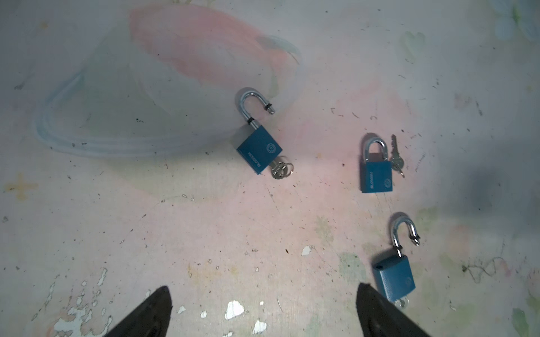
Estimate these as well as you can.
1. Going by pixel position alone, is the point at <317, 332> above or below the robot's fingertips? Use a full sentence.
In the 2D image, the point at <317, 332> is below the robot's fingertips.
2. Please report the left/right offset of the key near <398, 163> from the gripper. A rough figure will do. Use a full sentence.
Seen from the wrist camera, the key near <398, 163> is offset from the fingertips by 178 mm to the right.
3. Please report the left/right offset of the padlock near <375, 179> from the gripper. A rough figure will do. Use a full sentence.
Seen from the wrist camera, the padlock near <375, 179> is offset from the fingertips by 137 mm to the right.
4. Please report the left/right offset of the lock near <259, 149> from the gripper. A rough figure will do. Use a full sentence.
Seen from the wrist camera, the lock near <259, 149> is offset from the fingertips by 1 mm to the left.
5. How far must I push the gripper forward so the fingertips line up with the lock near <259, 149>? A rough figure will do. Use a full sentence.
Looking down the gripper's axis, the fingertips are behind the lock near <259, 149> by 133 mm.
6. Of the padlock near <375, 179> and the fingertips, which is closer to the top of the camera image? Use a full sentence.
The padlock near <375, 179> is closer to the top edge than the fingertips.
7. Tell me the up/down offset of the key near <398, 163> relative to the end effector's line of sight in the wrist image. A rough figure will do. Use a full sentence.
In the end effector frame, the vertical misalignment between the approach axis and the key near <398, 163> is 1 mm up.
